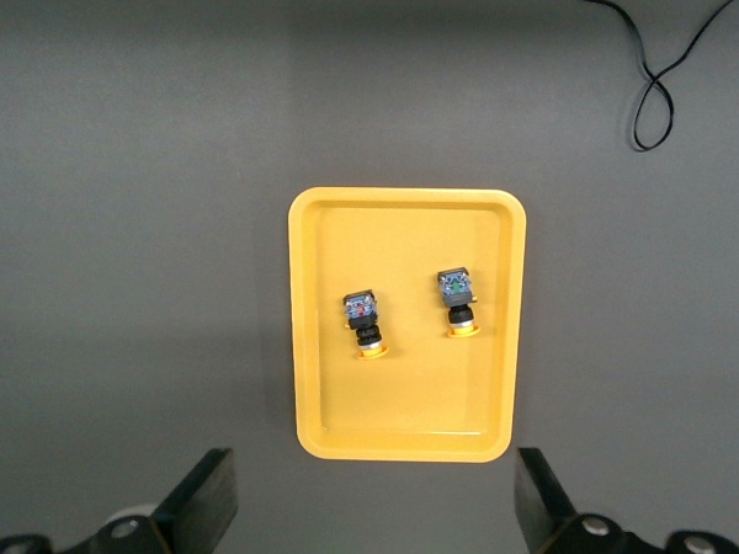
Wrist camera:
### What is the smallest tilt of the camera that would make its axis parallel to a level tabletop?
79 deg

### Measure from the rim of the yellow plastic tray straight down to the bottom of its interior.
0.03 m

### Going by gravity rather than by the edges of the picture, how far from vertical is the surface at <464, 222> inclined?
90 deg

